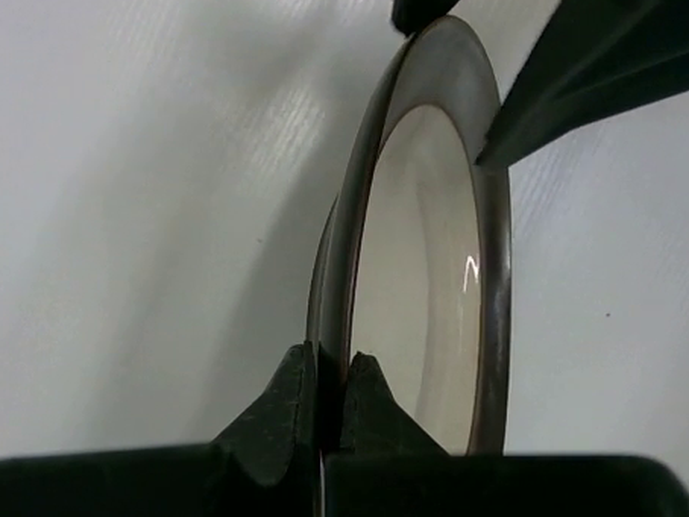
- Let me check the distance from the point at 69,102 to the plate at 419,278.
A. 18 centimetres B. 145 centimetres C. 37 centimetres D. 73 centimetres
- A.
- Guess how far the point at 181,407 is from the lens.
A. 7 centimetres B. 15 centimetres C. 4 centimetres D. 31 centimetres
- D.
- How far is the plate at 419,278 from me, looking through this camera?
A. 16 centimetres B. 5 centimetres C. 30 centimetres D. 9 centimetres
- C.
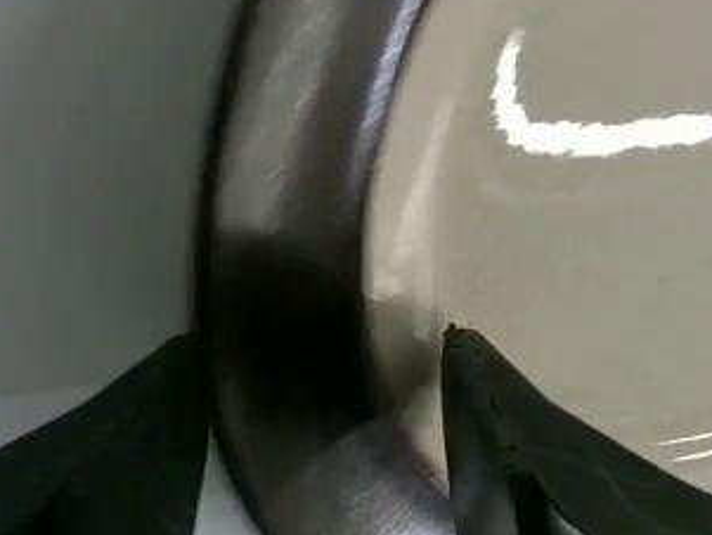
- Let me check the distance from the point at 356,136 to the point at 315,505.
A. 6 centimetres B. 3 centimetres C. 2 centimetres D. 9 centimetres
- A.
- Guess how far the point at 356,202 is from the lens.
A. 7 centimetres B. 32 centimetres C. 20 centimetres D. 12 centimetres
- D.
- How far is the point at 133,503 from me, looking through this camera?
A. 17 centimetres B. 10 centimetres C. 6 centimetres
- B.
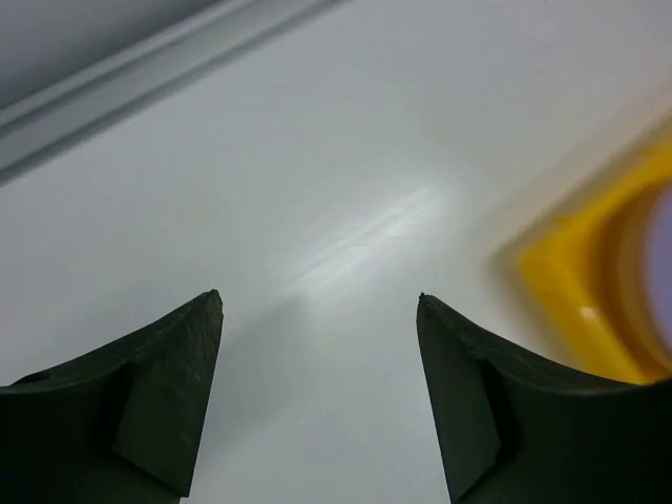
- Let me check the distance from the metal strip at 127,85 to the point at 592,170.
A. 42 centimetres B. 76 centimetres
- A.
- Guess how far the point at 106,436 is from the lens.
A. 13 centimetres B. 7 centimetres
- B.
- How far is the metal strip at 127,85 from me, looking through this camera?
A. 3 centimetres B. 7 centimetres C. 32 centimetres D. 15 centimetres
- C.
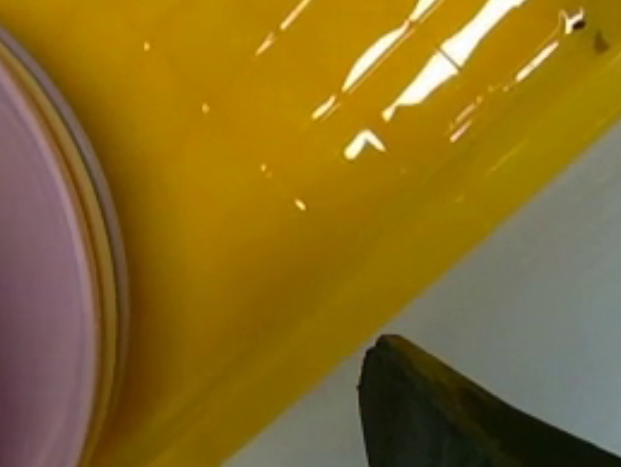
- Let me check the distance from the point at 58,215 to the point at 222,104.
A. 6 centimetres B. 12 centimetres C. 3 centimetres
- A.
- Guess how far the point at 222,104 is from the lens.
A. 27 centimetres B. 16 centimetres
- A.
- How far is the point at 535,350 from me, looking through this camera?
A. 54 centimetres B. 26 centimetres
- B.
